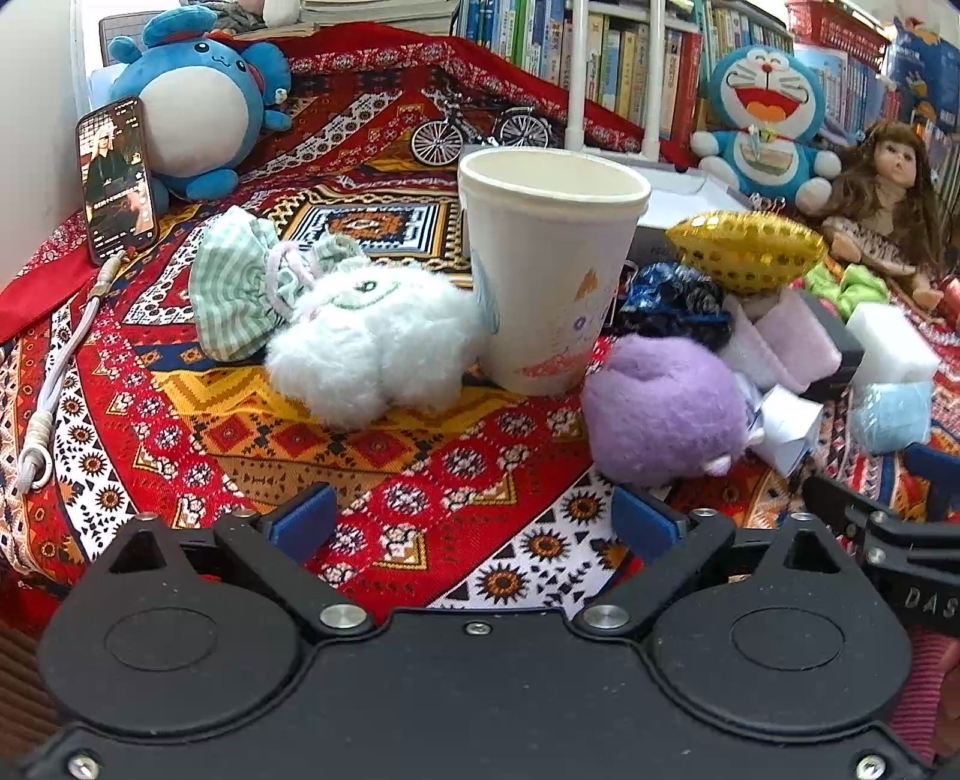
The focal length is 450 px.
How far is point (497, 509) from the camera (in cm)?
15.7
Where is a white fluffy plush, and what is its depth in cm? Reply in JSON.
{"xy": [375, 339], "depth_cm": 17.4}
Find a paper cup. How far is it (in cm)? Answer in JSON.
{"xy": [551, 218], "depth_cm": 14.0}
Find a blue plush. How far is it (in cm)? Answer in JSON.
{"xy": [204, 96], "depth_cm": 33.3}
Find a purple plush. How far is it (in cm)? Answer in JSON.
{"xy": [665, 410], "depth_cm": 15.6}
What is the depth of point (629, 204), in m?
0.14
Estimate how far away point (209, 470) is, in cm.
15.9
